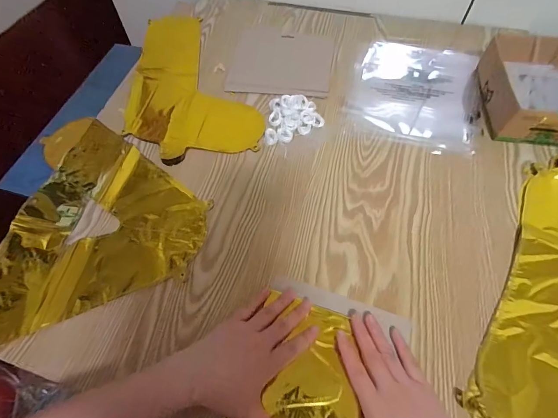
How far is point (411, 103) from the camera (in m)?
0.58
